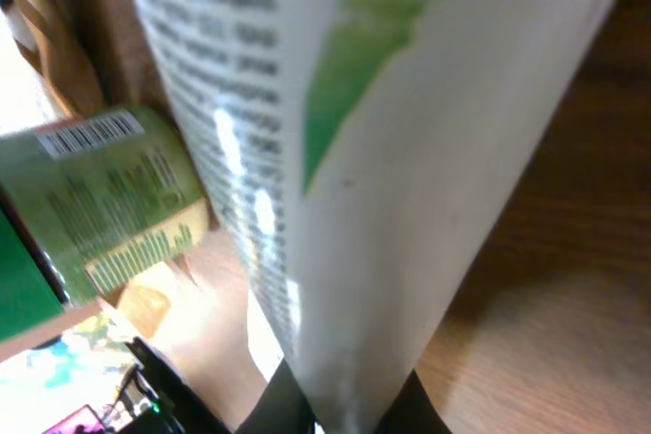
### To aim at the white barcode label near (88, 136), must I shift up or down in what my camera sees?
Up.

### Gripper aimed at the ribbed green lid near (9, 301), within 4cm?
No.

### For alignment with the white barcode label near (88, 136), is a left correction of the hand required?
Yes.

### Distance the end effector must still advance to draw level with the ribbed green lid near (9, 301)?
About 2.5cm along the axis.

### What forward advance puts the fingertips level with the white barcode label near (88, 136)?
Approx. 6.6cm.

